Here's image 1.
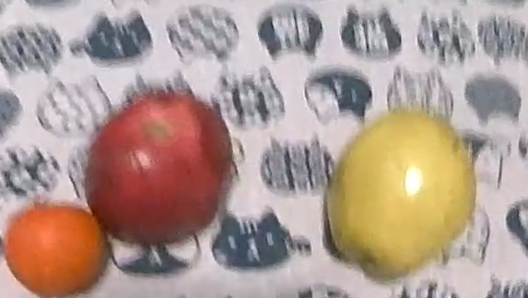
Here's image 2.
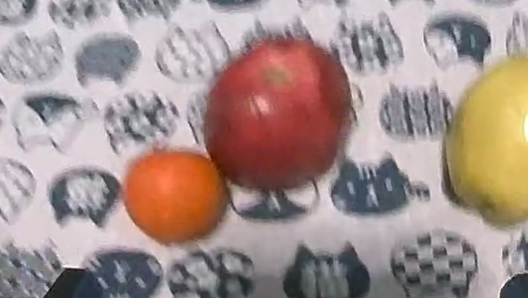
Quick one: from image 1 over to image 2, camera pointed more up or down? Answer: Down.
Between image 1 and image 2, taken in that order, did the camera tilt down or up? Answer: Down.
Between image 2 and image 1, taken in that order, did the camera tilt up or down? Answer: Up.
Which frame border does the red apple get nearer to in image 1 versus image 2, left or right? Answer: Left.
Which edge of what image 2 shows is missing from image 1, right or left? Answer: Left.
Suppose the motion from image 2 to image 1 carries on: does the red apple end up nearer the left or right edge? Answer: Left.
